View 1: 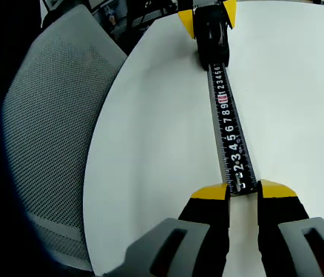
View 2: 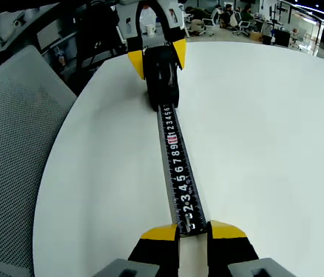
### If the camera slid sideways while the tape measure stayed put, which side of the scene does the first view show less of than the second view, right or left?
right

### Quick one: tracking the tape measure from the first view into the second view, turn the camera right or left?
left

